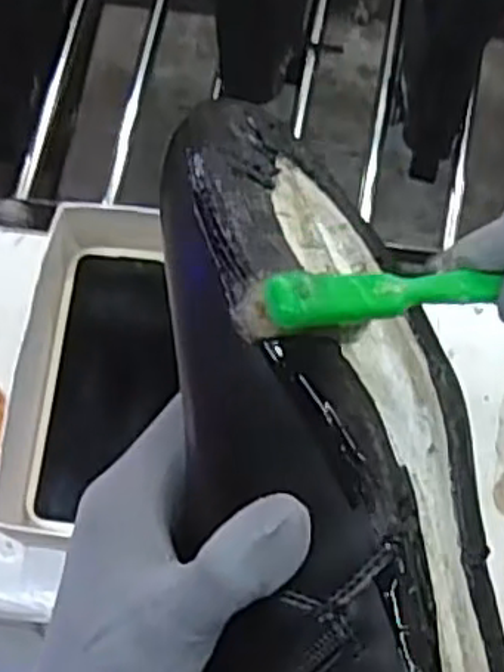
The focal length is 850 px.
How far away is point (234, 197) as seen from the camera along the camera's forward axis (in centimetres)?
25.2

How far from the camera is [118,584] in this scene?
0.260m

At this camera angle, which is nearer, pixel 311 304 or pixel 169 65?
pixel 311 304

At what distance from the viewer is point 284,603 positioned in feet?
0.779

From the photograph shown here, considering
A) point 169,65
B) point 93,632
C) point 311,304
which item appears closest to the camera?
point 311,304

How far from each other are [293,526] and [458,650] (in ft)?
0.220

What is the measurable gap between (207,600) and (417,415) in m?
0.084

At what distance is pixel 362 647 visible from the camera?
0.752ft

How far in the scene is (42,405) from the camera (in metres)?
0.491

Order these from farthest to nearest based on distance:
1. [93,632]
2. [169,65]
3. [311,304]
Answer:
[169,65] → [93,632] → [311,304]

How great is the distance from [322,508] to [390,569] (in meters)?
0.026

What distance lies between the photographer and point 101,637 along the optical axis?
0.827 feet

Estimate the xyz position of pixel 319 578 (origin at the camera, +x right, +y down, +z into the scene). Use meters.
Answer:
(0.019, 0.069, 0.234)

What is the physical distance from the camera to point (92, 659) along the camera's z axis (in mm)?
253

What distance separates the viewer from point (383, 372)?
25.7 centimetres

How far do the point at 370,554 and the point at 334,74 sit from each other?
2.238 ft

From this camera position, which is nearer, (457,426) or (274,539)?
(274,539)

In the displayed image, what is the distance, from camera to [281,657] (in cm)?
24.1

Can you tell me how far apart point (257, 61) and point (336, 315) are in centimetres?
43.3

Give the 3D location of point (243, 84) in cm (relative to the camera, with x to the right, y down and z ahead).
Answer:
(-0.4, -16.8, 62.6)

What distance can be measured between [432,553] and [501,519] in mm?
239

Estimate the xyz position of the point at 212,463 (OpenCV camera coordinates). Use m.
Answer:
(-0.012, 0.039, 0.257)

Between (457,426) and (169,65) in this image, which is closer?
(457,426)
